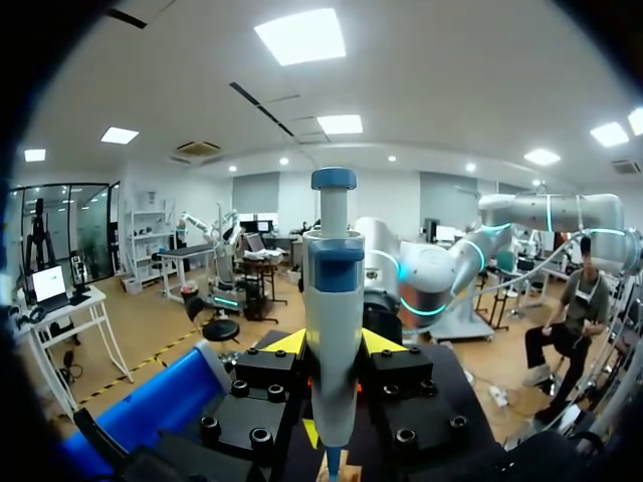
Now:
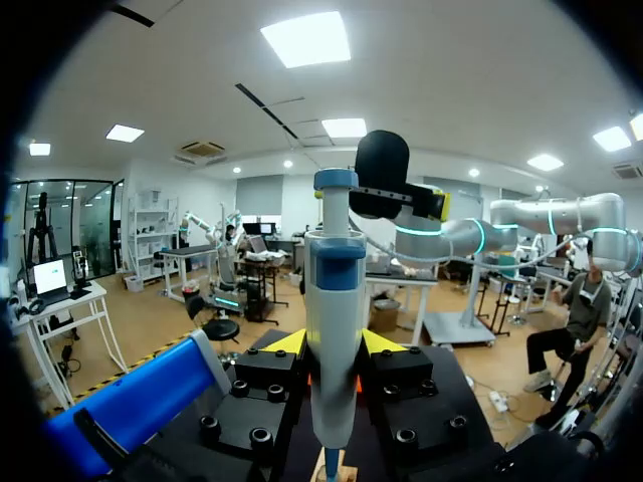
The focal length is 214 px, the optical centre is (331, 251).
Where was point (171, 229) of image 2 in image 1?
[168, 229]
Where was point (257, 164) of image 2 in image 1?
[253, 162]
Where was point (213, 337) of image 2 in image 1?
[214, 338]
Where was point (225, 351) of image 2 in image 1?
[226, 351]
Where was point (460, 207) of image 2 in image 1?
[457, 202]
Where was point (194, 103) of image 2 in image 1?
[188, 103]
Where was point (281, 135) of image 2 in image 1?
[277, 132]
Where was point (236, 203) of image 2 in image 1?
[233, 201]
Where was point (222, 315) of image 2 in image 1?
[222, 315]
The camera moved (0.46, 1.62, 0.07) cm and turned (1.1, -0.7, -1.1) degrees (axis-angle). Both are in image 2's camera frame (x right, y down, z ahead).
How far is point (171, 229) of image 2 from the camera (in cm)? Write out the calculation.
Match in image 1: (168, 229)
Lens distortion: too large to triangulate
Depth ≈ 377.4 cm
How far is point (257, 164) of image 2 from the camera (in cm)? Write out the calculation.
Match in image 1: (253, 162)
Lens distortion: too large to triangulate
Depth ≈ 427.0 cm
